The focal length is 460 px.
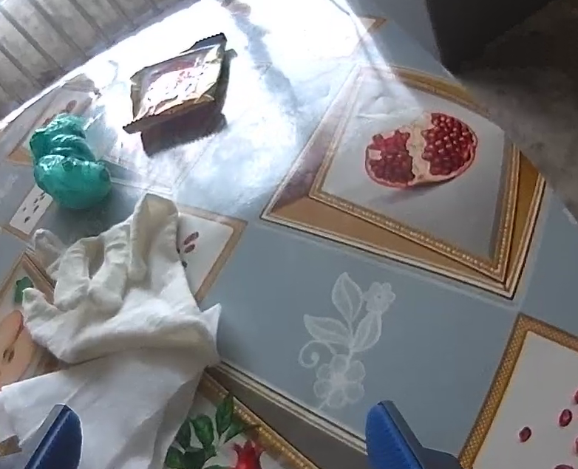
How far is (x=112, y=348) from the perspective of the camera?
209 millimetres

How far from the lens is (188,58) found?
0.351 meters

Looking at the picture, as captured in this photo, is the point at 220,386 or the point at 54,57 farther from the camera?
the point at 54,57

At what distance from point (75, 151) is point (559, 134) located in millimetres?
784

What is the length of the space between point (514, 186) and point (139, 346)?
19.1 cm

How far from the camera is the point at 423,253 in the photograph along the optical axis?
0.186m

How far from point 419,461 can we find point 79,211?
0.973ft

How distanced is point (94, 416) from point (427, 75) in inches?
10.37

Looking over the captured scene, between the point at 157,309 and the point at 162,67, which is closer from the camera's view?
the point at 157,309

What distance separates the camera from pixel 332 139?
24.7cm

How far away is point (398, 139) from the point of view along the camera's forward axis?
22.9 cm

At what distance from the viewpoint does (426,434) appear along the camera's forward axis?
14.3cm

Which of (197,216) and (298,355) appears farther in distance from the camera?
(197,216)

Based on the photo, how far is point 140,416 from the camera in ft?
0.595

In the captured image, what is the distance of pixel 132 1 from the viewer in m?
1.836

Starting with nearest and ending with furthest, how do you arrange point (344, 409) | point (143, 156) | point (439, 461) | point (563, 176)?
point (439, 461)
point (344, 409)
point (143, 156)
point (563, 176)

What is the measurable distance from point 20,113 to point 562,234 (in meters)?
0.627

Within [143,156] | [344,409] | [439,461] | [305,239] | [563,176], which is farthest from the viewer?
[563,176]

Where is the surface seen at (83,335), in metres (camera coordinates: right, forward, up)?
(-0.106, 0.215, -0.051)

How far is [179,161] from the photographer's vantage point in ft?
0.956

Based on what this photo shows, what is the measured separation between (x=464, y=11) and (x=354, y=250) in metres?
0.863

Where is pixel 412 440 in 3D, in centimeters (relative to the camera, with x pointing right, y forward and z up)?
(3.0, 9.4, -4.6)

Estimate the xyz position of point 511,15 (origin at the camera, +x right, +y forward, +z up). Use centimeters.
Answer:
(53.1, 89.0, 52.7)
